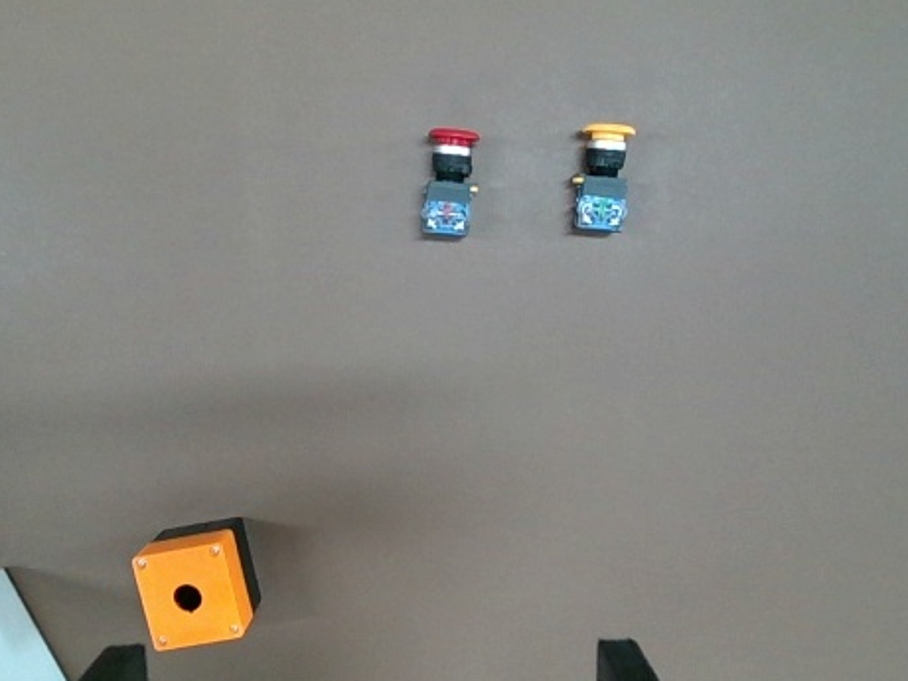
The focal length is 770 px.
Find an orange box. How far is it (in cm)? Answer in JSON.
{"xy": [196, 577], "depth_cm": 57.8}
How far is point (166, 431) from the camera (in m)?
0.626
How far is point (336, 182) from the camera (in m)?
0.591
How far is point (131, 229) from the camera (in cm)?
60.1
